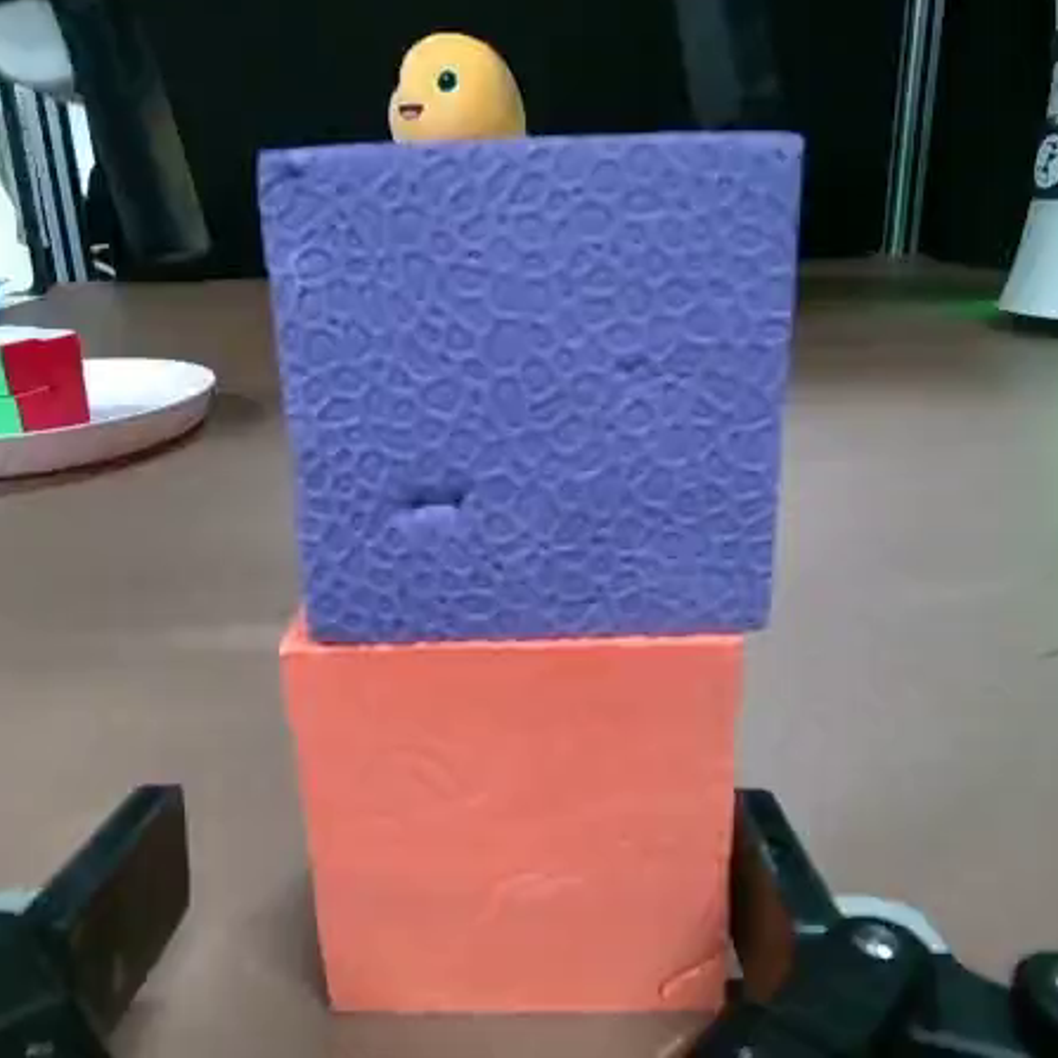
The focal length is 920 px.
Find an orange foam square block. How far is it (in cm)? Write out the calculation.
Position in the image: (519, 803)
Edges: (307, 815), (730, 831)
Apparent span = sqrt((730 - 307)**2 + (831 - 815)**2) = 423 px
True span ~ 5.9 cm
Depth = focal length * true span / apparent span = 920 * 5.9 / 423 = 12.8 cm
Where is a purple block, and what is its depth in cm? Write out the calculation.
Position in the image: (536, 330)
Edges: (285, 395), (784, 381)
Apparent span = sqrt((784 - 285)**2 + (395 - 381)**2) = 499 px
True span ~ 5.8 cm
Depth = focal length * true span / apparent span = 920 * 5.8 / 499 = 10.7 cm
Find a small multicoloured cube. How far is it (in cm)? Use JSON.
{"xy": [3, 382], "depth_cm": 42.5}
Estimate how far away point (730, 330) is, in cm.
10.6
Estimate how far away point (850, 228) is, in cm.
132.5
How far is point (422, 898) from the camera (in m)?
0.13
